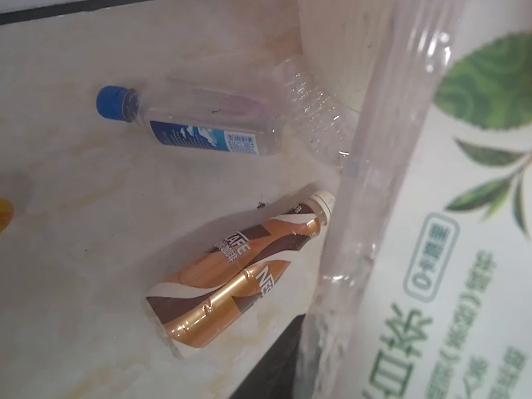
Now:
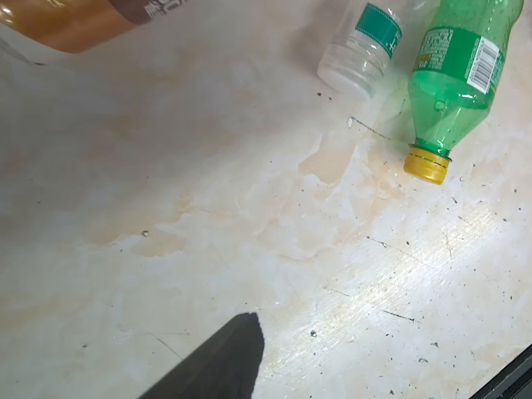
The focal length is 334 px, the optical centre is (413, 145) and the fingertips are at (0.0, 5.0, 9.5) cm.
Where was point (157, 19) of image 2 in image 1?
[255, 304]
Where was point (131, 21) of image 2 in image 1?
[241, 312]
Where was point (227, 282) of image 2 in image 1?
out of view
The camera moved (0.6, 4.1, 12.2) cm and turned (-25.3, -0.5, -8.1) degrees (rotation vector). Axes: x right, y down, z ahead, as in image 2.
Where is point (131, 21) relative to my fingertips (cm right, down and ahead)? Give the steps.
Match in image 1: (241, 312)
Lens distortion: small
Without the rotation = (241, 312) rotated by (25.3, 0.5, 8.1) degrees = (251, 130)
Disparity in x = 251 - 131 = 120 px
Pixels from centre = 251 - 413 = -162 px
Depth = (focal length · move right - pixels from centre · move ahead) / disparity = (334 · 0.6 - (-162) · 12.2) / 120 = (200.4 - (-1976.4)) / 120 = 2176.8 / 120 = 18.1 cm
Right of the camera ≈ -15.3 cm
Down from the camera ≈ -6.3 cm
From the fingertips = (right, down, depth) - fingertips = (-15.3, -6.3, 18.1) - (0.0, 5.0, 9.5) = (-15.3, -11.3, 8.6) cm
Between the fingers? no
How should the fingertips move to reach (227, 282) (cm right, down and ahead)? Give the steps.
Match in image 1: out of view, so can't triangulate
Depth ≈ 22.3 cm
Right of the camera ≈ -12.4 cm
Down from the camera ≈ 8.5 cm
From the fingertips = (right, down, depth) - fingertips = (-12.4, 8.5, 22.3) - (0.0, 5.0, 9.5) = (-12.4, 3.5, 12.8) cm
Between the fingers? no
